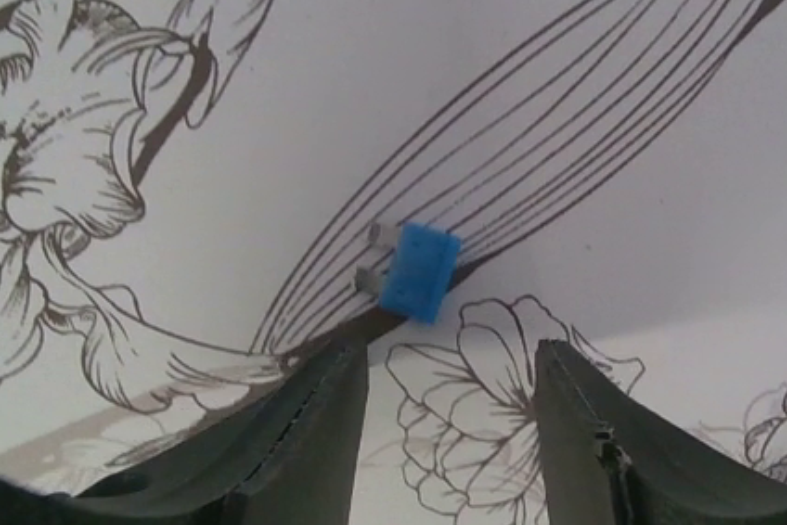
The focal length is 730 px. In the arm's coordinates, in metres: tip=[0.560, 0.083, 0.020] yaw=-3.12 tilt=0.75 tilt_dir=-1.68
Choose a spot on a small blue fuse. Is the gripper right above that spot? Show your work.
Small blue fuse: pixel (412, 290)
Going straight down, the gripper lands at: (432, 347)
Error right in the image ≈ -0.004 m
Error up in the image ≈ 0.012 m
Image right, in the arm's axes = (cos(yaw), sin(yaw)) = (cos(-3.12), sin(-3.12)) = (-1.000, -0.022)
Image up, in the arm's axes = (-sin(yaw), cos(yaw)) = (0.022, -1.000)
Move = error right * image right + error up * image up = -0.004 * (-1.000, -0.022) + 0.012 * (0.022, -1.000) = (0.004, -0.012) m
Goal = tip + move = (0.560, 0.083) + (0.004, -0.012) = (0.564, 0.071) m
Length of the move = sqrt(0.004^2 + (-0.012)^2) = 0.013 m
Lined up (within 0.02 m)? 0.013 < 0.02, so yes
